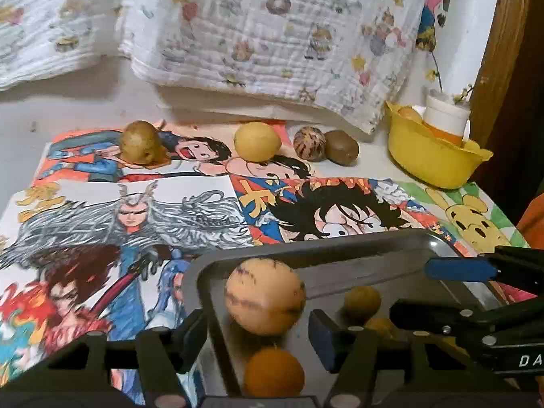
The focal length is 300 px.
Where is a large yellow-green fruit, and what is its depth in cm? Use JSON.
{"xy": [258, 141], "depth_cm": 36.8}
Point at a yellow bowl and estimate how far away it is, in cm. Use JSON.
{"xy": [446, 165], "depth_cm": 40.2}
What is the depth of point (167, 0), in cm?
24.4
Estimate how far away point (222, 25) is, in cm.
31.1
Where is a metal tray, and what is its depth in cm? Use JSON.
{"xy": [387, 261], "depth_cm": 28.5}
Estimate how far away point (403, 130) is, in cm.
43.0
